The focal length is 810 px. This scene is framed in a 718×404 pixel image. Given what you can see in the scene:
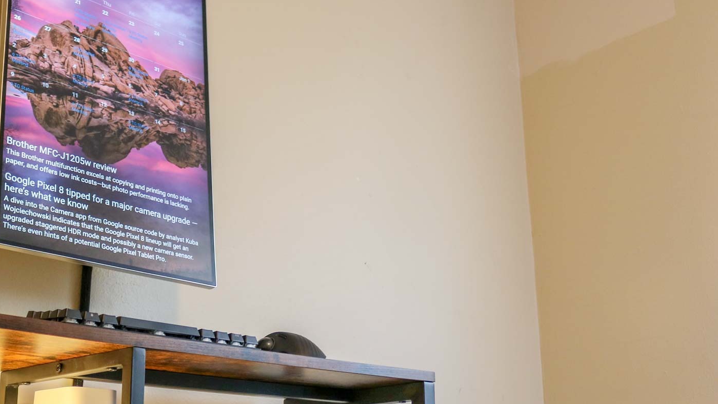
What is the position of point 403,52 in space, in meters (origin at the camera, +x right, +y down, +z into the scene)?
(0.14, -0.46, 2.48)

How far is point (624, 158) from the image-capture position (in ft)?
8.47

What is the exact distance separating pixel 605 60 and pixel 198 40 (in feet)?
5.06

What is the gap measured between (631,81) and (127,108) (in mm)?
1739

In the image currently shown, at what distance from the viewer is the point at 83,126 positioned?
139 centimetres

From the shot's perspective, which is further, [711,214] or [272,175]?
[711,214]

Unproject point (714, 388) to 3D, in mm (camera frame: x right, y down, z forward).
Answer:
(983, 516, 2237)

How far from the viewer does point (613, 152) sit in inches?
103

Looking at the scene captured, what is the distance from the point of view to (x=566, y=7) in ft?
9.33

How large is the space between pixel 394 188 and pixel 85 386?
116 cm

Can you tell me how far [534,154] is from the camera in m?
2.83

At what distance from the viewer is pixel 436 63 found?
2594mm

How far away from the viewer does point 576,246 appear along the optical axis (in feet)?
8.68

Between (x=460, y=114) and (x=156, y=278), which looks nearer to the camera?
(x=156, y=278)

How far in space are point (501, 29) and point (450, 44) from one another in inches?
13.9

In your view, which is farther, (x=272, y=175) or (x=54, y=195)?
(x=272, y=175)

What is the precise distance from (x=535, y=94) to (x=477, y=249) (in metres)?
0.68

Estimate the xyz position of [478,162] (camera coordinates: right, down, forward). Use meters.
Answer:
(0.39, -0.13, 2.64)

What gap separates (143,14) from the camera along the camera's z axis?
5.19 ft

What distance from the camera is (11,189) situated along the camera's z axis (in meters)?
1.25

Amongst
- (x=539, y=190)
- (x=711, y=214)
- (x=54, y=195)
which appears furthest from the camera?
(x=539, y=190)

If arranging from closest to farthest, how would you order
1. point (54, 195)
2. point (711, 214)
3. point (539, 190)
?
point (54, 195)
point (711, 214)
point (539, 190)

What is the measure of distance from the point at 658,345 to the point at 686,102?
74 centimetres
